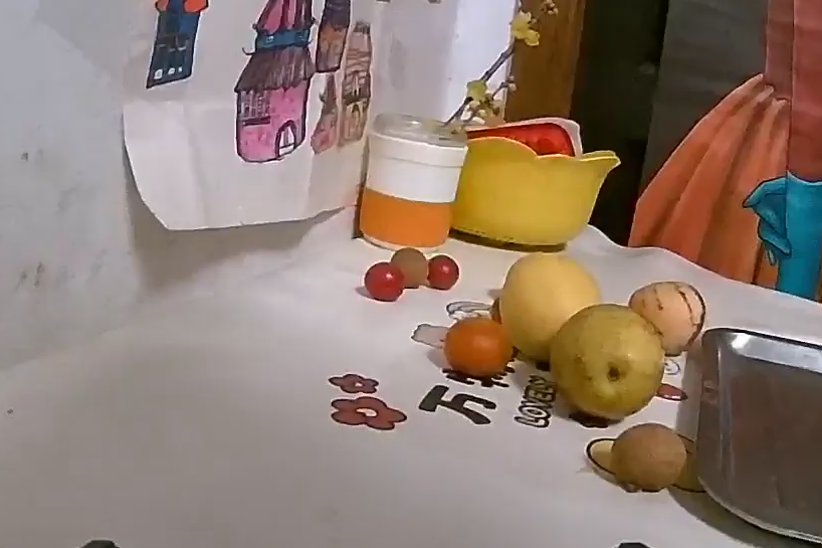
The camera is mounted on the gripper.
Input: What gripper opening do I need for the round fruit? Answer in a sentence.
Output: A gripper closing on the round fruit needs an opening of about 0.034 metres.
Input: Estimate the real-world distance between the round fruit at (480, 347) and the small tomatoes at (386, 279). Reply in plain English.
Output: Straight-line distance, the round fruit to the small tomatoes: 0.123 metres.
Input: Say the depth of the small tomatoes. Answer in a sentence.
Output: In camera coordinates, the small tomatoes have a depth of 0.465 metres.
